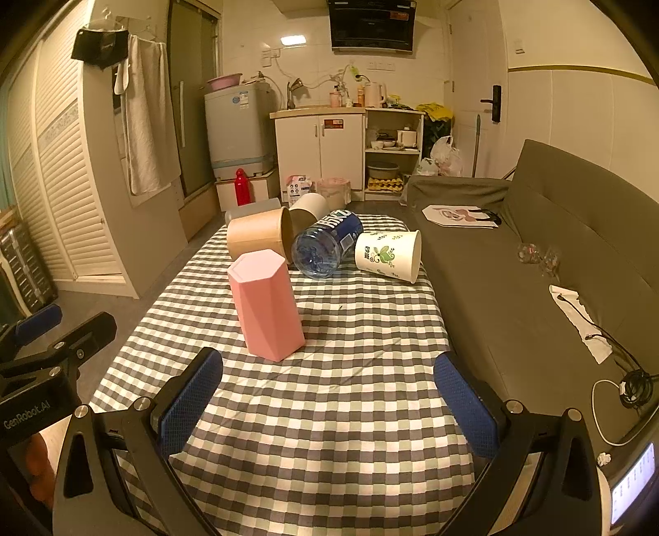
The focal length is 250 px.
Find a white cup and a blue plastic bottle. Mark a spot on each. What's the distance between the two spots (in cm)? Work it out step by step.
White cup: at (385, 254), depth ≈ 31.7 cm
Blue plastic bottle: at (321, 246), depth ≈ 32.3 cm
Offset across the image ≈ 8.2 cm
Depth offset = 32.3 − 31.7 = 0.6 cm
Distance = √(offset across the image² + depth offset²) = √(8.2² + 0.6²) = 8.2 cm
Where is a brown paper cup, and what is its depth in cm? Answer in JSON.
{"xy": [268, 229], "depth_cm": 33.9}
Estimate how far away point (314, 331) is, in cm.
27.4
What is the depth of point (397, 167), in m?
2.01
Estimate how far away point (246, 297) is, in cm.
20.2
